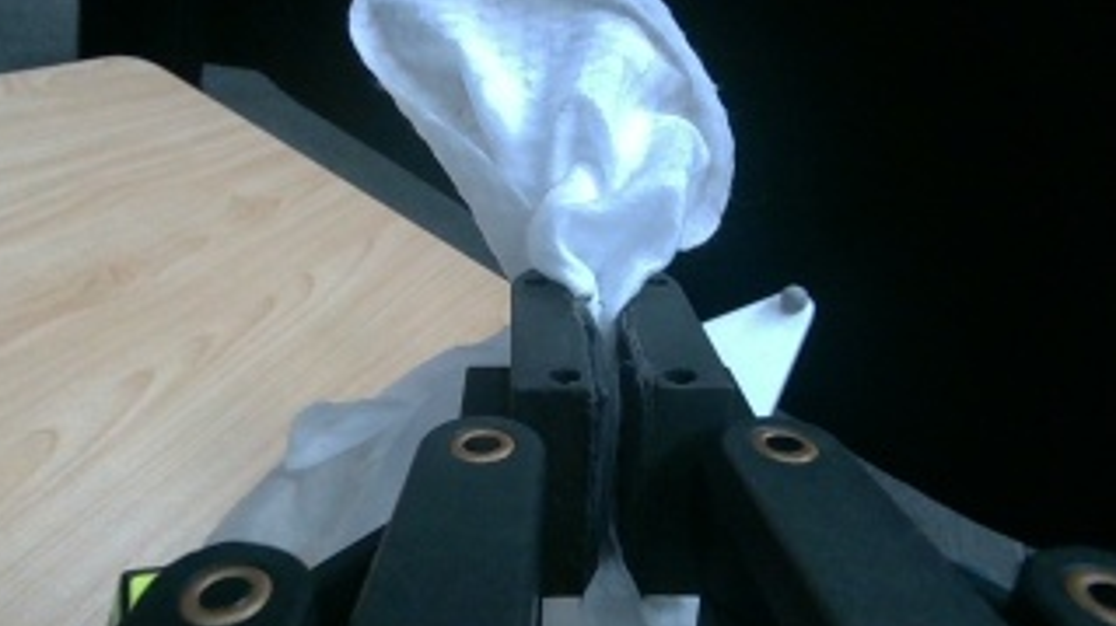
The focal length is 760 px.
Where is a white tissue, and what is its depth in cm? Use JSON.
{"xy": [526, 50], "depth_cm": 12.2}
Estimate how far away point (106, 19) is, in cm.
127.8
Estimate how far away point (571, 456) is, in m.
0.081
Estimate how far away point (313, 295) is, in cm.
42.8
